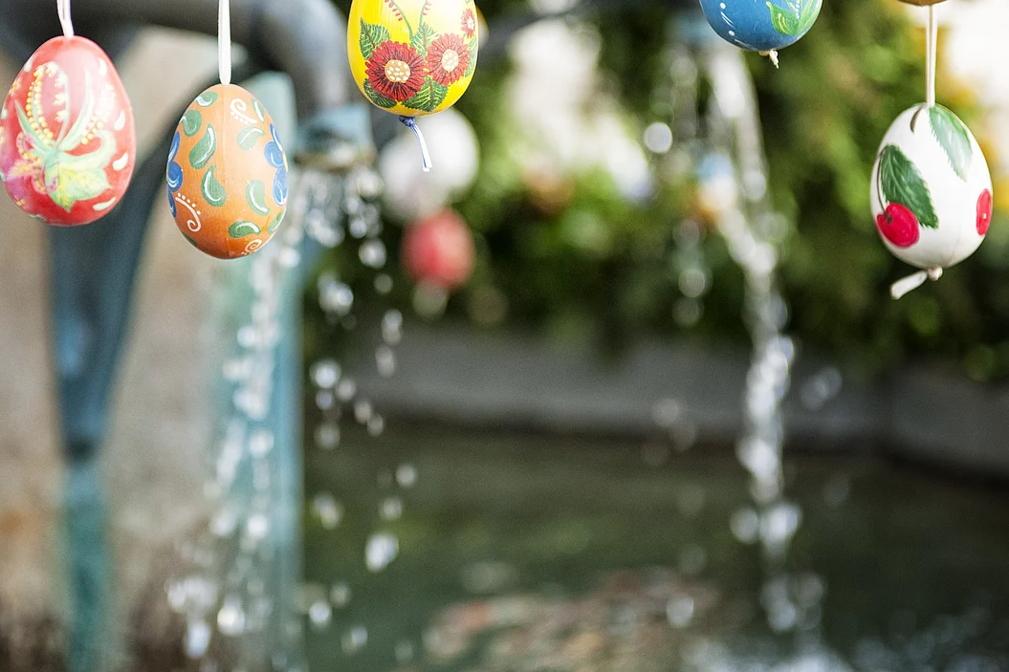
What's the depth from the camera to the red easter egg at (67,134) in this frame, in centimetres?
Around 79.1 centimetres

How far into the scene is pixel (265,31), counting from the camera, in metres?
Around 0.986 metres

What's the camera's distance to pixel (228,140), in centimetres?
Around 79.2 centimetres

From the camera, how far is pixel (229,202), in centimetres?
Around 78.9 centimetres

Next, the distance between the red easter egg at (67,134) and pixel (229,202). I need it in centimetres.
Around 5.7 centimetres

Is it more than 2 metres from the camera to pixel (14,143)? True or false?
False

